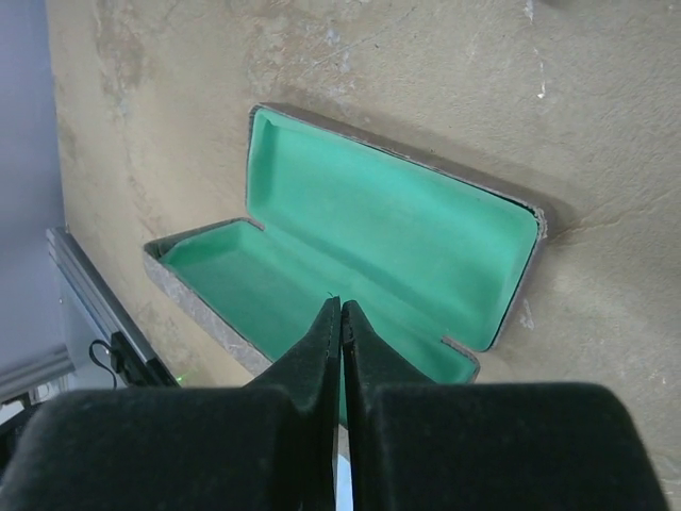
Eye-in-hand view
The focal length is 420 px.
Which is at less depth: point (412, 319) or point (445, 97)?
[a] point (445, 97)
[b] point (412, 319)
a
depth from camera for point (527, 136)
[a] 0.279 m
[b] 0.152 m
b
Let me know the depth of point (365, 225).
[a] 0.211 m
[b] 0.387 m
a
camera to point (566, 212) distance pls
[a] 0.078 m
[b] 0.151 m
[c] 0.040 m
b
